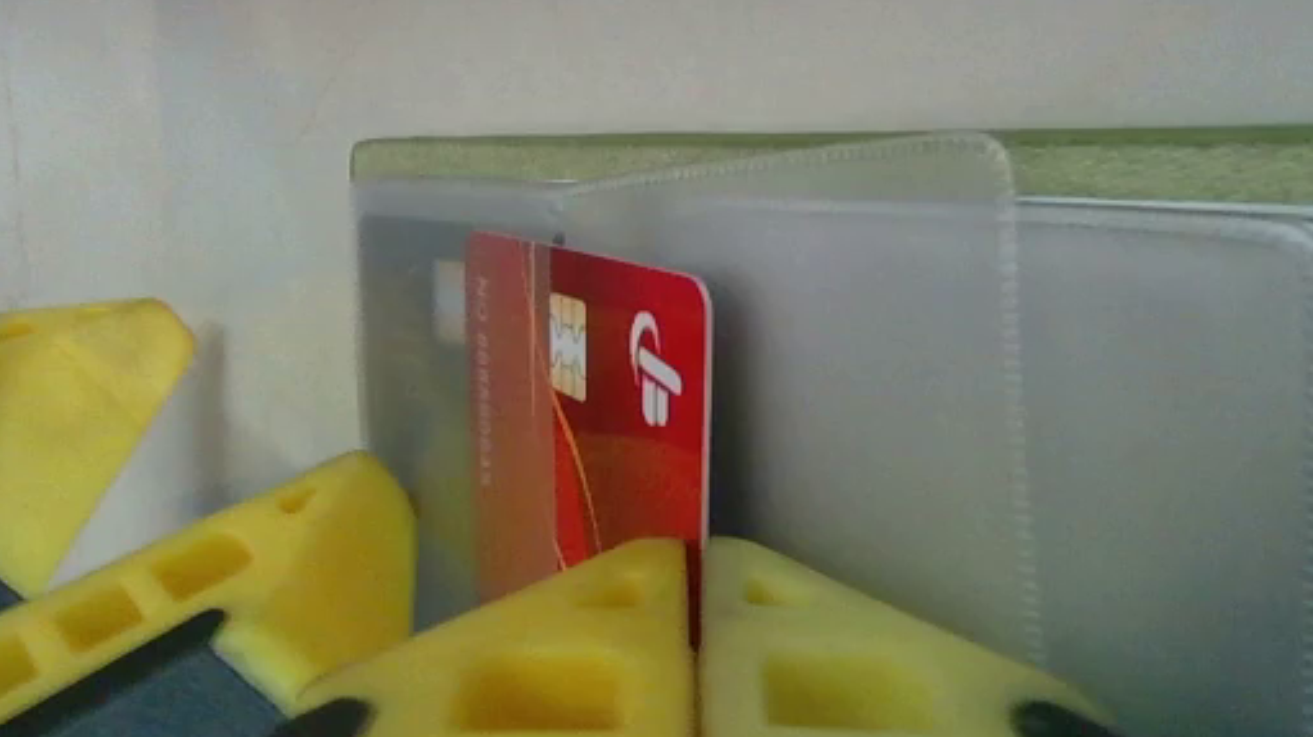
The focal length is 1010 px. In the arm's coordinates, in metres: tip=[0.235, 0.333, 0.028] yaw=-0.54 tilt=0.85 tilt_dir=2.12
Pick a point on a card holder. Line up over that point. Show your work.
Card holder: pixel (944, 160)
Going straight down, the gripper lands at: (771, 557)
Error right in the picture: about 0.016 m
Error up in the picture: about 0.041 m
Picture right, in the arm's axes = (cos(yaw), sin(yaw)) = (cos(-0.54), sin(-0.54)) = (0.858, -0.514)
Picture up, in the arm's axes = (-sin(yaw), cos(yaw)) = (0.514, 0.858)
Move = error right * picture right + error up * picture up = 0.016 * (0.858, -0.514) + 0.041 * (0.514, 0.858) = (0.035, 0.027) m
Target = tip + move = (0.235, 0.333) + (0.035, 0.027) = (0.270, 0.360) m
Distance to move = sqrt(0.035^2 + 0.027^2) = 0.044 m
Lined up to begin with (within 0.02 m)? 0.044 >= 0.02, so no
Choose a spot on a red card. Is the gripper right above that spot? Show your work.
Red card: pixel (625, 412)
Going straight down, the gripper lands at: (771, 557)
Error right in the picture: about -0.016 m
Error up in the picture: about 0.013 m
Picture right, in the arm's axes = (cos(yaw), sin(yaw)) = (cos(-0.54), sin(-0.54)) = (0.858, -0.514)
Picture up, in the arm's axes = (-sin(yaw), cos(yaw)) = (0.514, 0.858)
Move = error right * picture right + error up * picture up = -0.016 * (0.858, -0.514) + 0.013 * (0.514, 0.858) = (-0.007, 0.019) m
Target = tip + move = (0.235, 0.333) + (-0.007, 0.019) = (0.228, 0.352) m
Distance to move = sqrt((-0.007)^2 + 0.019^2) = 0.02025 m
Lined up (within 0.02 m)? 0.02025 >= 0.02, so no
